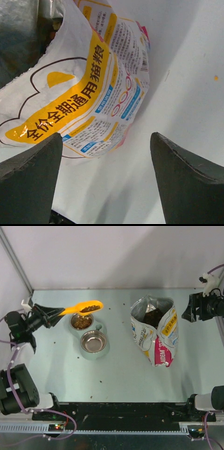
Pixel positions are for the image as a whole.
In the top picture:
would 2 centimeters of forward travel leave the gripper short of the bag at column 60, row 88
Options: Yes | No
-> Yes
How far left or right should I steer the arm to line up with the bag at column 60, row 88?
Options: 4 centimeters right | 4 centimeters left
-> 4 centimeters left
